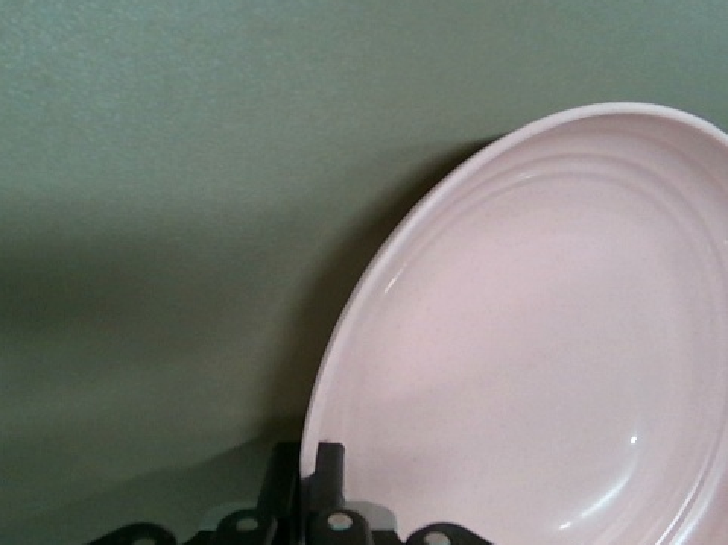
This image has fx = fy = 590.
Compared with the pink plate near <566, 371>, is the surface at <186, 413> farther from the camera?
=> No
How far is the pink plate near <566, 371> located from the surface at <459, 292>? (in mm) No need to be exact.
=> About 52 millimeters
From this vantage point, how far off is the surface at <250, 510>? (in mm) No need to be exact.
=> About 122 millimeters
